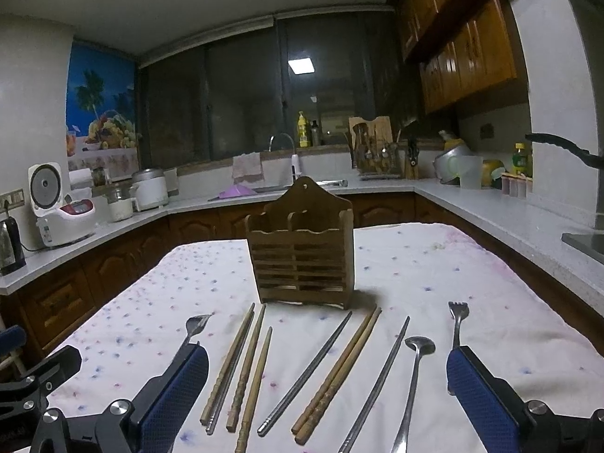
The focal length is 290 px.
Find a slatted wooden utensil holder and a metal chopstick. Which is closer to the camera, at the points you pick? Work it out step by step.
Slatted wooden utensil holder: pixel (300, 241), depth ≈ 39.0 cm
Metal chopstick: pixel (352, 436), depth ≈ 20.5 cm
Comparison: 20.5 < 39.0
Answer: metal chopstick
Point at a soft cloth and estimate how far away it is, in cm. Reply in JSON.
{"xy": [246, 165], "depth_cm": 191.4}
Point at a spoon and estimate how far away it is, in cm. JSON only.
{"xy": [424, 346], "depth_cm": 30.5}
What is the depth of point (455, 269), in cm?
49.2
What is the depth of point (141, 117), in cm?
192.9
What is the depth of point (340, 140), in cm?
195.4
